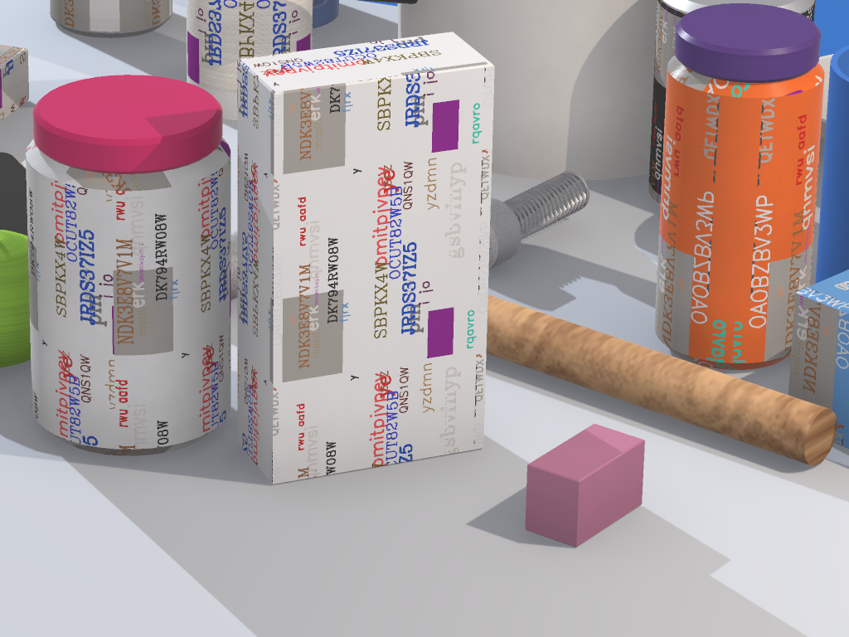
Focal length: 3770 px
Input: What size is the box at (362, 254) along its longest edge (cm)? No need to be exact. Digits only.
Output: 18
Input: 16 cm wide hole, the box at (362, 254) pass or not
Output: Yes.
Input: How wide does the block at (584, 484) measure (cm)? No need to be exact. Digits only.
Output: 4
